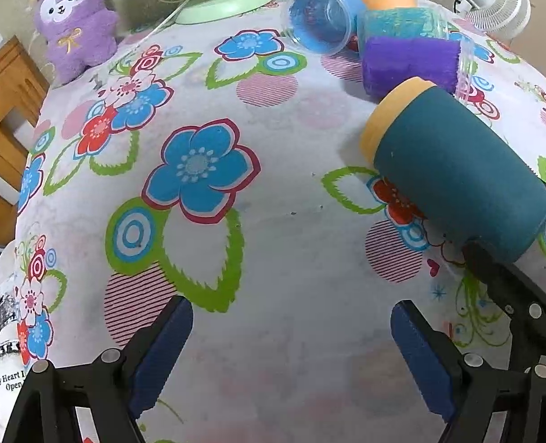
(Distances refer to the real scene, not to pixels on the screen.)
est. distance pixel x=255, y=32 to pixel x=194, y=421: 380 millimeters
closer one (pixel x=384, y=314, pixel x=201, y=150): pixel x=384, y=314
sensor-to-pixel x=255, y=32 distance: 284 millimeters
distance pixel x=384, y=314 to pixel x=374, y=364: 28 millimeters
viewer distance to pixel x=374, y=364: 121 millimeters
